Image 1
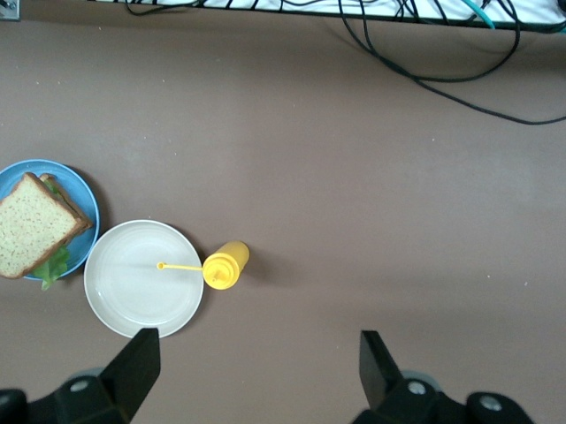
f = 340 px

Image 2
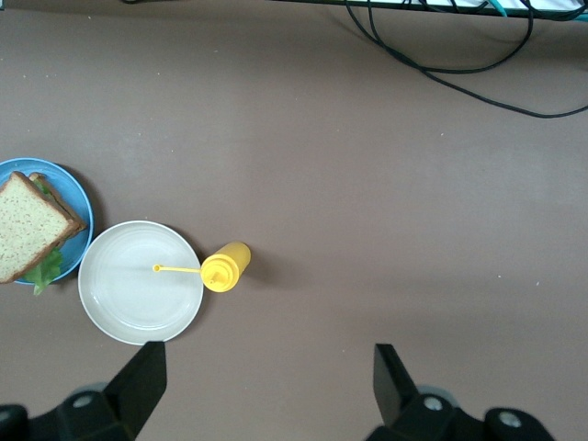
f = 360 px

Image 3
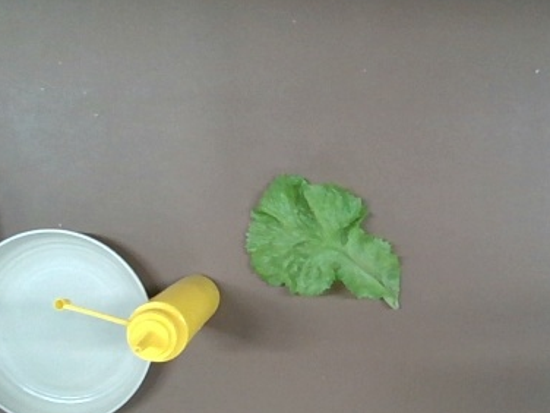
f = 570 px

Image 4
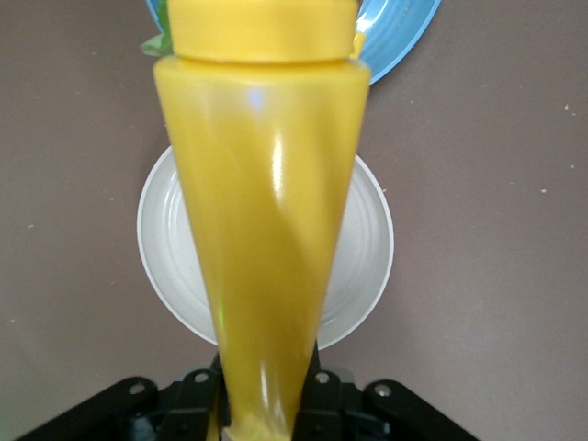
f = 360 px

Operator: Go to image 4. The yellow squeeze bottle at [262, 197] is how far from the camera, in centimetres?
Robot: 9.8 cm
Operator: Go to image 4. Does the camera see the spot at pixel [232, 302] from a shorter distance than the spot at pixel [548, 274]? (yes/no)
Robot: Yes
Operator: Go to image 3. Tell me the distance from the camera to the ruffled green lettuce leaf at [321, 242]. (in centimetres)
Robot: 54.7 cm
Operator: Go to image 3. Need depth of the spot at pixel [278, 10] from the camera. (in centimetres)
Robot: 55.8 cm
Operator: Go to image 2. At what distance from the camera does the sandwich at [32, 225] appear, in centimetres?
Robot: 51.6 cm
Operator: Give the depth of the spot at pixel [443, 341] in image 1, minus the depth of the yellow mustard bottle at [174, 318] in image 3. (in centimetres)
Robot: 14.3 cm
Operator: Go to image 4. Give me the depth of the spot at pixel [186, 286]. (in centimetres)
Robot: 30.4 cm
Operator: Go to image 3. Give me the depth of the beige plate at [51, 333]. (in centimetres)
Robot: 58.6 cm
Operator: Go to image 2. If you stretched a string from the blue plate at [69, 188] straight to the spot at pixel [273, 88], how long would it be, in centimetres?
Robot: 36.1 cm
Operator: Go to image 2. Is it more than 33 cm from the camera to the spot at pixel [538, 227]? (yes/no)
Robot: Yes
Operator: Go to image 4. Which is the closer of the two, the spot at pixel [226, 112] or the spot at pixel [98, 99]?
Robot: The spot at pixel [226, 112]
